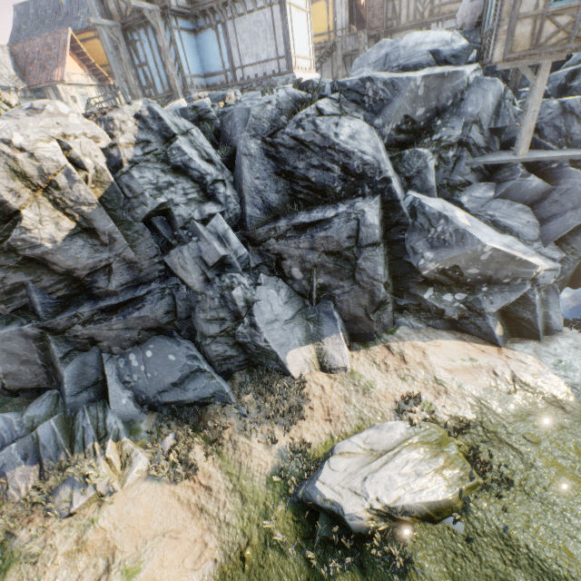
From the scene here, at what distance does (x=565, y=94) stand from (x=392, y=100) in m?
8.65

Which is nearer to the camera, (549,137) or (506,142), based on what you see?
(549,137)

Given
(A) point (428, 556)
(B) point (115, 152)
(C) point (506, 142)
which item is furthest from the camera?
(C) point (506, 142)

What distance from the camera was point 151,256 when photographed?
820 cm

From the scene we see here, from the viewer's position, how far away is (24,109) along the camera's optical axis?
6.87m

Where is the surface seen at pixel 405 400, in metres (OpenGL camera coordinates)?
(3.26, -3.14, -8.26)

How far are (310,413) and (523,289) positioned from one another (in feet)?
29.6

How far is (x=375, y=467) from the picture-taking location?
6.80 meters

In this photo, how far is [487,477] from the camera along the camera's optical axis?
21.3ft

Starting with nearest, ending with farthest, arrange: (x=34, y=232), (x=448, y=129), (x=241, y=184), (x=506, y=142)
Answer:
1. (x=34, y=232)
2. (x=241, y=184)
3. (x=448, y=129)
4. (x=506, y=142)

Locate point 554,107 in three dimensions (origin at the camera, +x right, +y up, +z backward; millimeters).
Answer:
(10319, 7158, -11367)

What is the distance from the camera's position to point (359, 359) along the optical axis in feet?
31.5

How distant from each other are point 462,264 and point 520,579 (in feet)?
26.1

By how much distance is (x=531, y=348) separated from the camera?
10.6m

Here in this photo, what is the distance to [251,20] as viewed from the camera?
42.3 ft

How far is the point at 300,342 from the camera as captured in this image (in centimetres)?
922

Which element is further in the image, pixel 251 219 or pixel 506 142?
pixel 506 142

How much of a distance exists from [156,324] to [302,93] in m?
8.74

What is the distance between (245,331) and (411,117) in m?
9.35

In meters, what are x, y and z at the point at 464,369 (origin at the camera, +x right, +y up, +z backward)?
(5.64, -2.55, -9.43)

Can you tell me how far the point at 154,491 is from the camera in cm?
677

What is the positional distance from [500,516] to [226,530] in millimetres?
5805

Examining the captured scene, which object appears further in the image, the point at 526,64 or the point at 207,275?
the point at 526,64
